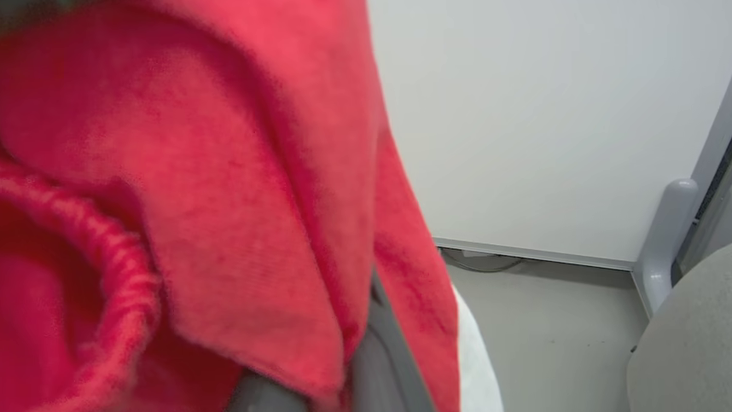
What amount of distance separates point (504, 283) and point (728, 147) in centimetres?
38.7

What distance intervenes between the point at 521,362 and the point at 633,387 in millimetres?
204

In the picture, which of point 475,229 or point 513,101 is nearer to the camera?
point 513,101

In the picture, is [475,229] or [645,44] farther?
[475,229]

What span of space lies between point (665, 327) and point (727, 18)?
1.211 feet

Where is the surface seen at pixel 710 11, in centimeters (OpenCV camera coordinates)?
(40.0, -22.6, 50.1)

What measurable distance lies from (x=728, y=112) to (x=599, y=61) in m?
0.177

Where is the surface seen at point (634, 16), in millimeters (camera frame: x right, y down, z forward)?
(324, -229, 524)

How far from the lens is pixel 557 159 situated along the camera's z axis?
650 millimetres

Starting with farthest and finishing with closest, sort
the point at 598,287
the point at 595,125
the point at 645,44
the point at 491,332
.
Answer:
the point at 598,287 > the point at 491,332 > the point at 595,125 > the point at 645,44

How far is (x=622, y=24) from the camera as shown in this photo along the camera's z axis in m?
0.532

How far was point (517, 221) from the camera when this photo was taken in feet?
2.388

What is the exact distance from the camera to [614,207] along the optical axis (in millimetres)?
671

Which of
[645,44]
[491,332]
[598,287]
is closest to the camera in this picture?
[645,44]

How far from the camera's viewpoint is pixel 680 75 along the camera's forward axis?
547 mm

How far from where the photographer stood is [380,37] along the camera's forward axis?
613 mm

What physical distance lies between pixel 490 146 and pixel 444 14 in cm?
20.7

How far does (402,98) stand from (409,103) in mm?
13

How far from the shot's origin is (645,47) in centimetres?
53.9

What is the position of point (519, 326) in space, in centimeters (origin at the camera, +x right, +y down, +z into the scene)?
(25.7, 20.3, 71.5)

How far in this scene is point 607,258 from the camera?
28.57 inches

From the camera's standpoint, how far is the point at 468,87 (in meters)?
0.622
